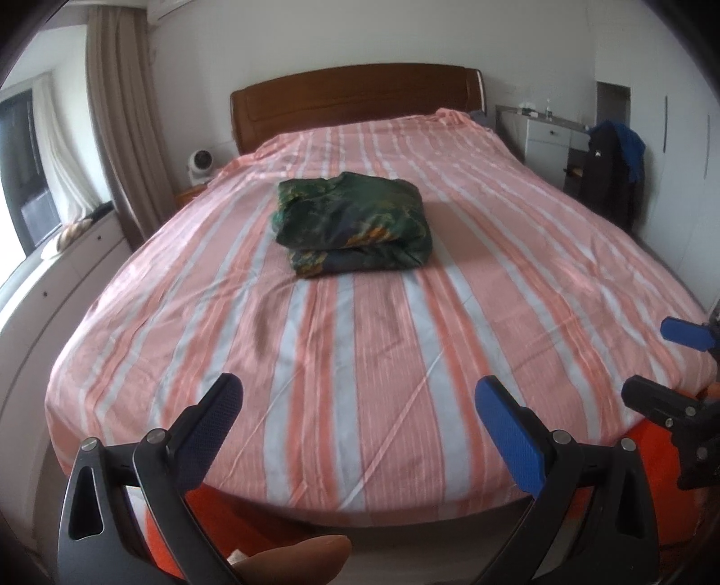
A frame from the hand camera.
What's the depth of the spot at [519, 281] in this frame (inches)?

Somewhere near 15.7 in.

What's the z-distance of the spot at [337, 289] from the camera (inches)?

Its depth is about 16.8 in.

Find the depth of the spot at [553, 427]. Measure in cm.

The camera is 21.8 cm from the spot at [553, 427].

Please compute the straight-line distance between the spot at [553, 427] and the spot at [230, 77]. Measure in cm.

That's roughly 241.7 cm.

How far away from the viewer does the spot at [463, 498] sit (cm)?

Estimated at 20.3 cm.

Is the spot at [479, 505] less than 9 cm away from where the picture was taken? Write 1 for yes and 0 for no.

0

